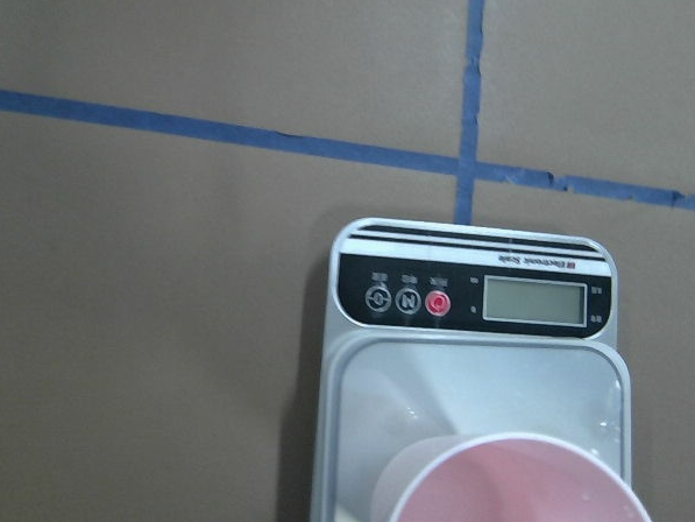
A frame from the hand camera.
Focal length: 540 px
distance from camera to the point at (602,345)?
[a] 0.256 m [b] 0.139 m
[a]

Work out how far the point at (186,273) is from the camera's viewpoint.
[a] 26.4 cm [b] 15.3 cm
[a]

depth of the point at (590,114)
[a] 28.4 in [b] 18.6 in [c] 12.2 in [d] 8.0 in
[c]

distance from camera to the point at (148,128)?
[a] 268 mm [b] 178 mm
[a]

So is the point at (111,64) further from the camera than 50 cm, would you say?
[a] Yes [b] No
[b]

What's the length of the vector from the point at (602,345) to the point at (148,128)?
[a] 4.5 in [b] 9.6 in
[b]

